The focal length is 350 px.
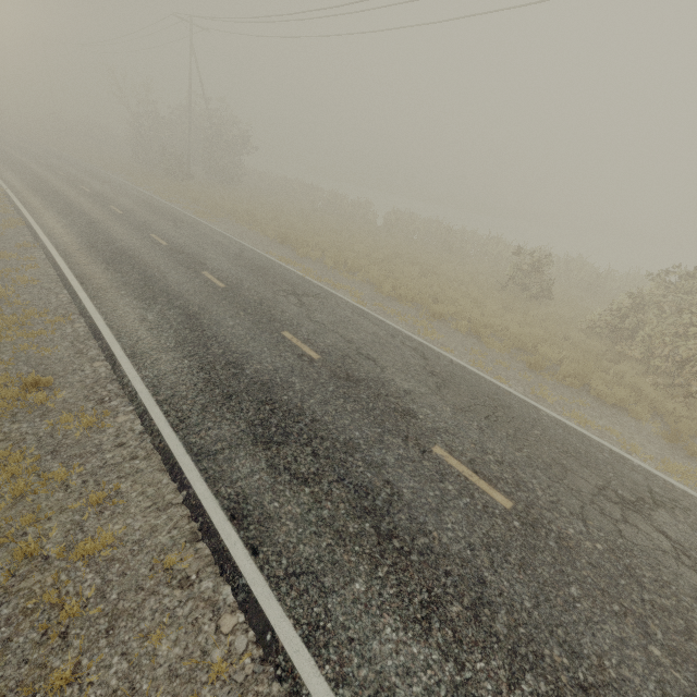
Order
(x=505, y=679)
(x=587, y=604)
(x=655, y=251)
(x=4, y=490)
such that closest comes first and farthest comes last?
(x=505, y=679)
(x=587, y=604)
(x=4, y=490)
(x=655, y=251)

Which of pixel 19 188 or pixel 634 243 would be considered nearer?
pixel 19 188

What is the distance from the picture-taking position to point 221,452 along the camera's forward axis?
18.5ft

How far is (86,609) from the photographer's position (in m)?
3.73

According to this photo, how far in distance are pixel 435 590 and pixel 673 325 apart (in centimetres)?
1224

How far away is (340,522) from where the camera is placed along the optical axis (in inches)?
192

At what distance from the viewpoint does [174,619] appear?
3811 mm

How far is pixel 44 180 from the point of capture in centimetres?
2164

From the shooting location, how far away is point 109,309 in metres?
9.10

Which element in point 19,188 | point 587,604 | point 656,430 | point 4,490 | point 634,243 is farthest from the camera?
point 634,243

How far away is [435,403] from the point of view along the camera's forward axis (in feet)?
25.0

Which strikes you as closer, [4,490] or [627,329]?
[4,490]

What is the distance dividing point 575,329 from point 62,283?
58.1 feet

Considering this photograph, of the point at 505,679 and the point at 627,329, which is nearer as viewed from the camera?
the point at 505,679

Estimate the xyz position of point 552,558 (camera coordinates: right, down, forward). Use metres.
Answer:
(2.84, 2.92, 4.85)

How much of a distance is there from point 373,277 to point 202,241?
784cm

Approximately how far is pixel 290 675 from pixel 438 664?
153 cm

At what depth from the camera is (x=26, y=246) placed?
1234 cm

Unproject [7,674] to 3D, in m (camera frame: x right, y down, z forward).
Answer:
(-3.18, 3.04, 3.25)

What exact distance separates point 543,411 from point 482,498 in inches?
149

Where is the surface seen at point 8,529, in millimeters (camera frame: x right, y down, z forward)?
(-4219, 2248, 4320)

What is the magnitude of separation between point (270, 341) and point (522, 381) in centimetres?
694
